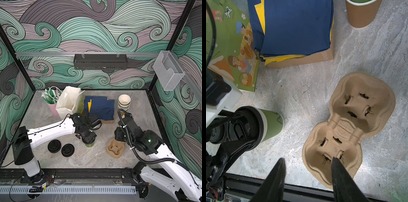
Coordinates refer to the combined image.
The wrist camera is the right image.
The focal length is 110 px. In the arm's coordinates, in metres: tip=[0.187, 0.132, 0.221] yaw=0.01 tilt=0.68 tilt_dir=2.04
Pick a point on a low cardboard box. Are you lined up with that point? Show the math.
Low cardboard box: pixel (309, 60)
Spot straight below the gripper: (332, 133)
Error right in the picture ≈ -0.058 m
Error up in the picture ≈ 0.182 m
Picture right, in the arm's axes = (cos(yaw), sin(yaw)) = (cos(0.01), sin(0.01)) = (1.000, 0.010)
Picture up, in the arm's axes = (-sin(yaw), cos(yaw)) = (-0.010, 1.000)
Move = error right · picture right + error up · picture up = -0.058 · (1.000, 0.010) + 0.182 · (-0.010, 1.000) = (-0.060, 0.181) m
New position = tip + move = (0.187, 0.132) + (-0.060, 0.181) = (0.127, 0.313) m
Length of the move = √((-0.060)² + 0.181²) = 0.191 m
Lined up (within 0.02 m)? 0.191 ≥ 0.02, so no
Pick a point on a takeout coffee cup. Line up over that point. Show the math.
Takeout coffee cup: pixel (273, 122)
Spot straight below the gripper: (332, 133)
Error right in the picture ≈ -0.141 m
Error up in the picture ≈ 0.022 m
Picture right, in the arm's axes = (cos(yaw), sin(yaw)) = (cos(0.01), sin(0.01)) = (1.000, 0.010)
Picture up, in the arm's axes = (-sin(yaw), cos(yaw)) = (-0.010, 1.000)
Move = error right · picture right + error up · picture up = -0.141 · (1.000, 0.010) + 0.022 · (-0.010, 1.000) = (-0.141, 0.021) m
New position = tip + move = (0.187, 0.132) + (-0.141, 0.021) = (0.046, 0.153) m
Length of the move = √((-0.141)² + 0.021²) = 0.143 m
Lined up before moving (within 0.02 m)? 0.143 ≥ 0.02, so no
